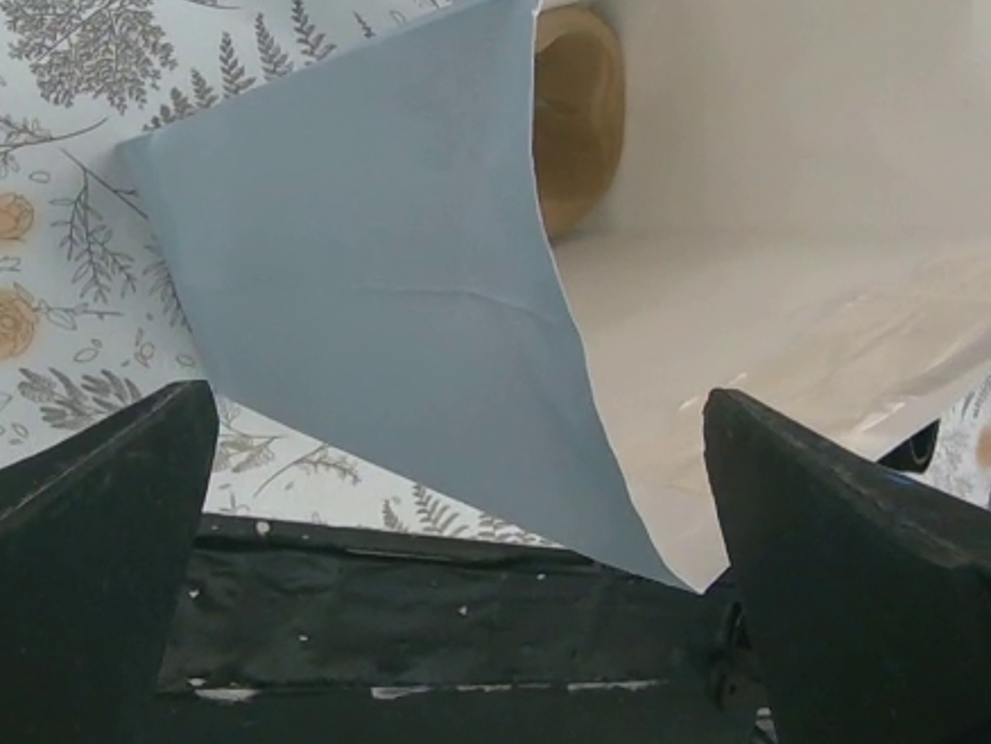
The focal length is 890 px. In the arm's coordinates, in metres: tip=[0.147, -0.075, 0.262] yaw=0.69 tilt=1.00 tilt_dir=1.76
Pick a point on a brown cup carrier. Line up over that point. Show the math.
Brown cup carrier: at (580, 55)
Going straight down, the gripper lands at: (88, 320)
Offset right in the picture ≈ 0.203 m
Offset up in the picture ≈ 0.120 m
Picture right, in the arm's axes = (cos(yaw), sin(yaw)) = (cos(0.69), sin(0.69)) = (0.771, 0.637)
Picture up, in the arm's axes = (-sin(yaw), cos(yaw)) = (-0.637, 0.771)
Move = offset right × picture right + offset up × picture up = 0.203 × (0.771, 0.637) + 0.120 × (-0.637, 0.771) = (0.080, 0.222) m
Goal = tip + move = (0.147, -0.075) + (0.080, 0.222) = (0.227, 0.147) m
Distance to move = √(0.080² + 0.222²) = 0.236 m
Lined up before moving (within 0.02 m)? 0.236 ≥ 0.02, so no
